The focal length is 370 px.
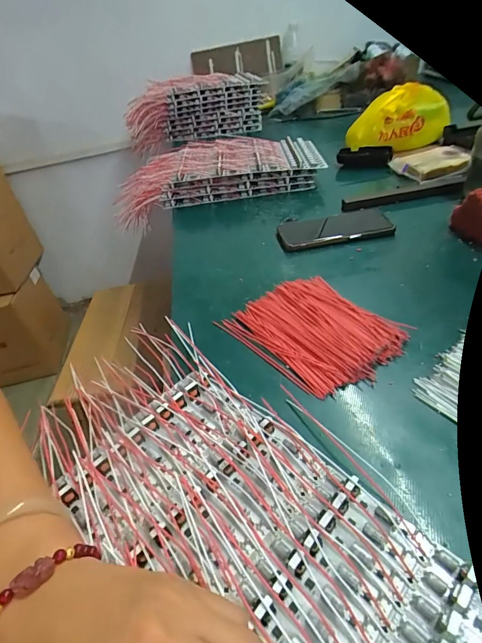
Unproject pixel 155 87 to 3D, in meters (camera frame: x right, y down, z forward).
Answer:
(-0.237, -0.652, 1.023)

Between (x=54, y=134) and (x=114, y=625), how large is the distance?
1747 mm

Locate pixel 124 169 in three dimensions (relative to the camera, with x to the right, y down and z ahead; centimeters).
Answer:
(-38.7, -50.5, 122.0)

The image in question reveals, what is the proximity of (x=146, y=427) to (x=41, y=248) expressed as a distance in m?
1.351

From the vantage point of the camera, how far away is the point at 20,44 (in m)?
1.268

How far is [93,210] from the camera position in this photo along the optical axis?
1368mm

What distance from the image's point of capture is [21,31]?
124.5 centimetres

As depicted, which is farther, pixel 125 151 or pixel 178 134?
pixel 125 151

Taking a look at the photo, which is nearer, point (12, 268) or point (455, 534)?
point (455, 534)

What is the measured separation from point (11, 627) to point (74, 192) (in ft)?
4.601

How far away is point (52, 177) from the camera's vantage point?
129.4 cm

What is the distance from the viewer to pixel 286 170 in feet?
2.170

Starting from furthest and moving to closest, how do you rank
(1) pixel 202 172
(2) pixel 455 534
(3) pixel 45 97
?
(3) pixel 45 97 > (1) pixel 202 172 > (2) pixel 455 534

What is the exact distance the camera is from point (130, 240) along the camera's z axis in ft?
4.734

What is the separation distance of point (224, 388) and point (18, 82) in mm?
1631

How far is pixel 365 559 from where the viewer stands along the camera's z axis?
0.713 ft

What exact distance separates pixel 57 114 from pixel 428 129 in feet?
4.428

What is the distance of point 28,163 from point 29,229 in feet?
0.755

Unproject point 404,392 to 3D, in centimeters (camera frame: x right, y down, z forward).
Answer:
(14.2, 6.2, 31.8)

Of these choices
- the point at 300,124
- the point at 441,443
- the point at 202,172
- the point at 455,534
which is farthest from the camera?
the point at 300,124

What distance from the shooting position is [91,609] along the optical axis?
6.11 inches

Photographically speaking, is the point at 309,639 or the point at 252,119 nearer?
the point at 309,639

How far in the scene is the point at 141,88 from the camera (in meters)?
1.049
